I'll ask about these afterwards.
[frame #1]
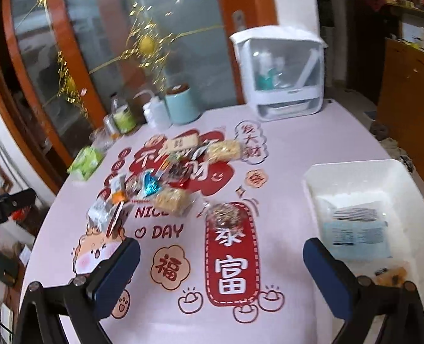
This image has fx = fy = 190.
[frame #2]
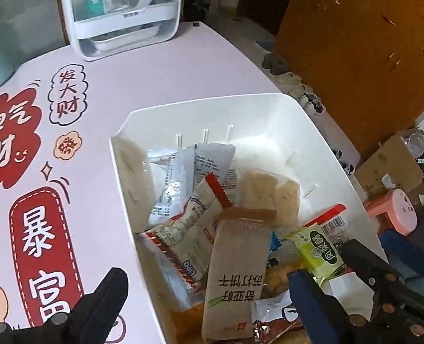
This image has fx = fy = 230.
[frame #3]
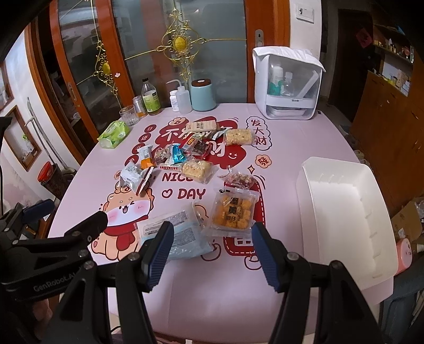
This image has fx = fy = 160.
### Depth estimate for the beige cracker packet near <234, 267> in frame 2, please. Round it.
approx. 19 cm

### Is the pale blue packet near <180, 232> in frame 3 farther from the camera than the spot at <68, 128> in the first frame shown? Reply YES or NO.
NO

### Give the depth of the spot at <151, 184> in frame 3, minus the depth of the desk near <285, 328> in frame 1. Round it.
24 cm

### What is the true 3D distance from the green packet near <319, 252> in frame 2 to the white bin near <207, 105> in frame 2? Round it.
approx. 21 cm

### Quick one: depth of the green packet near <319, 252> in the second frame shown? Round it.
approx. 22 cm

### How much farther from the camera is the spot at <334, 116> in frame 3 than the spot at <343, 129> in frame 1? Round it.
151 cm

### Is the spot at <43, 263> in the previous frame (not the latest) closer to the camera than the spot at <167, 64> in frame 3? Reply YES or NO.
YES

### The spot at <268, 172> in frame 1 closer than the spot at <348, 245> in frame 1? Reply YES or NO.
NO

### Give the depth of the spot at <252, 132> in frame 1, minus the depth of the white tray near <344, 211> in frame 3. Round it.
25 cm

